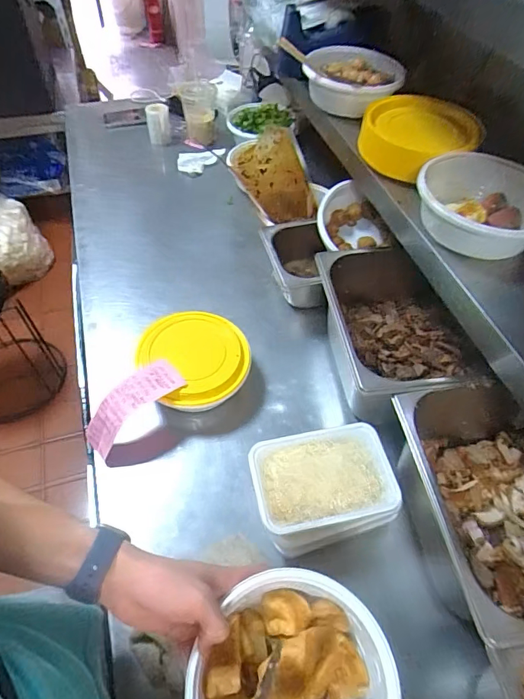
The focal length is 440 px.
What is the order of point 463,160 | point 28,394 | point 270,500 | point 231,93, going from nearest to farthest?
point 270,500 → point 463,160 → point 231,93 → point 28,394

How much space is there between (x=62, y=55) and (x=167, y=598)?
2449 mm

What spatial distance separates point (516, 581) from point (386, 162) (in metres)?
0.572

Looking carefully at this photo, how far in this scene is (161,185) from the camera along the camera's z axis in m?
1.040

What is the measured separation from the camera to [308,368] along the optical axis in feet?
2.389

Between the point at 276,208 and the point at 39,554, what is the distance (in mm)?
716

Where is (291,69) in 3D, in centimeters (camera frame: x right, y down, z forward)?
(5.6, -52.4, 82.0)

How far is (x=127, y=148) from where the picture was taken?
3.684 feet

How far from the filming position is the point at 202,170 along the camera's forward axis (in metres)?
1.081

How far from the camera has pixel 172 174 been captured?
106.3 centimetres

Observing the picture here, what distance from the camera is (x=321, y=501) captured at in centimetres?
51.8

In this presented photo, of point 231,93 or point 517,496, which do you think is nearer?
point 517,496

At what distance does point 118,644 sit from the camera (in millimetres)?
489

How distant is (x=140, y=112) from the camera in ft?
3.942

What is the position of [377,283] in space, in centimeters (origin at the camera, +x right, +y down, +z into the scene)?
(19.7, -11.3, 74.8)

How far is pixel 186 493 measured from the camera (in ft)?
1.974

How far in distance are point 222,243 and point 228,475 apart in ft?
1.623

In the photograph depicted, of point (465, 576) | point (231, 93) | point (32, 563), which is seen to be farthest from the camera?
point (231, 93)

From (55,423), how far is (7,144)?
1.222 metres

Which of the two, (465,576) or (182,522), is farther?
(182,522)

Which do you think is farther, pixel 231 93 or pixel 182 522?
pixel 231 93

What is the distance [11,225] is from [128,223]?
1.055 m

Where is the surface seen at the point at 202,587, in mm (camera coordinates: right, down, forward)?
(-49, 195, 362)
